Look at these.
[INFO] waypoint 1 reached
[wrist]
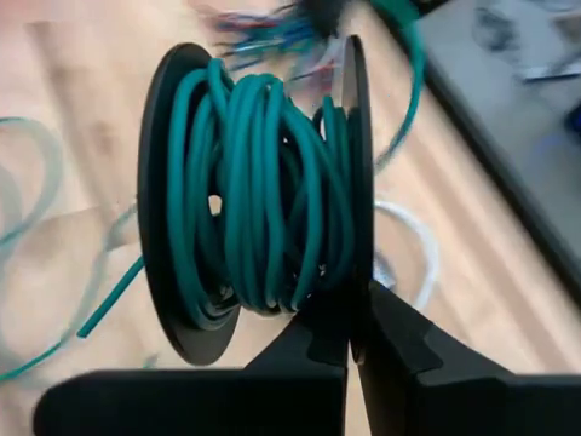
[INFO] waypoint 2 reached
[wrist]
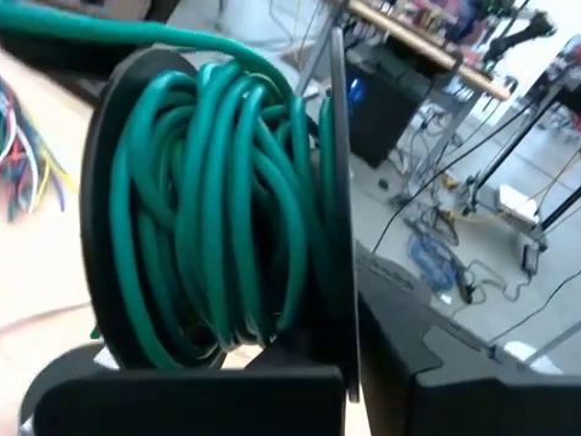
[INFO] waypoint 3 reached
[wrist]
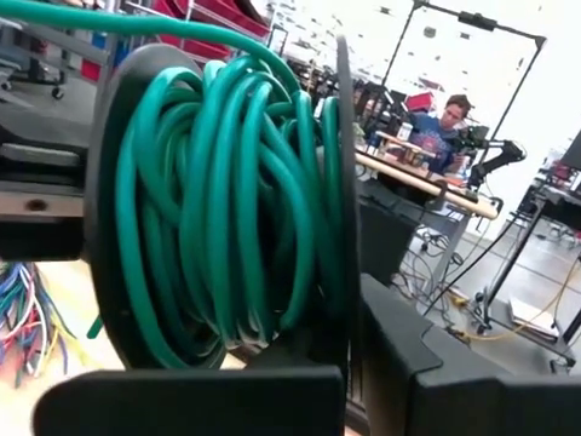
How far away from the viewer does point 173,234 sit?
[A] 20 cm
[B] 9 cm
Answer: [B]
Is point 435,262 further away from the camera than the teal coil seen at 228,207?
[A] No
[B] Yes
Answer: [B]
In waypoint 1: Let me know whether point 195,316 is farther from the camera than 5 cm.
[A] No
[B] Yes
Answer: [B]
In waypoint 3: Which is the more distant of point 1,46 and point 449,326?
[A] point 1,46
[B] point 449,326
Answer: [A]
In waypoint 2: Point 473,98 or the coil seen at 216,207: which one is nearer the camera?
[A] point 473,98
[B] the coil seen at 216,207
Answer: [B]
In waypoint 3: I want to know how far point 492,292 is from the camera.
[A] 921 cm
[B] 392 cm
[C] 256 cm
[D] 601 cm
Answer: [C]
